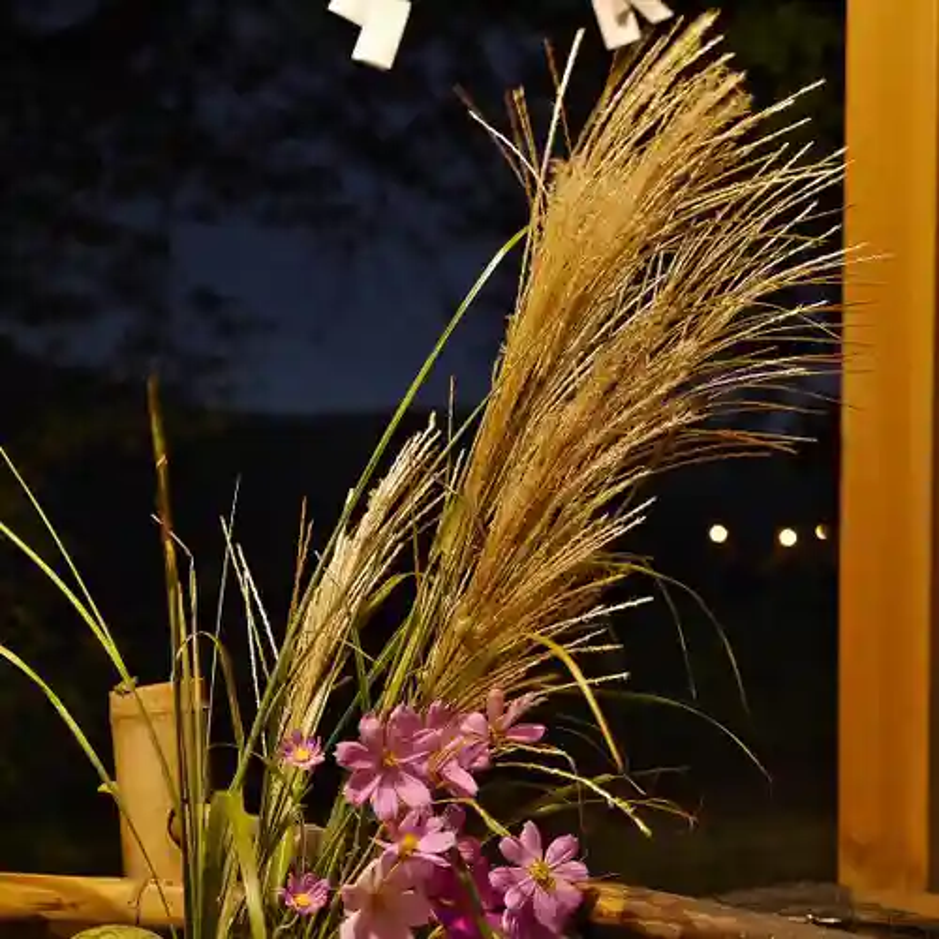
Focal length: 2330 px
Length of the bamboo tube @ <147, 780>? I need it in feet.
0.5 ft
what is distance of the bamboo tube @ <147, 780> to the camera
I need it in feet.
5.7 ft
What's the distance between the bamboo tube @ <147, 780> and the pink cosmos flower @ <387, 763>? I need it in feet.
1.3 ft
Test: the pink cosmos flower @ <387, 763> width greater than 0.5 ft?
No
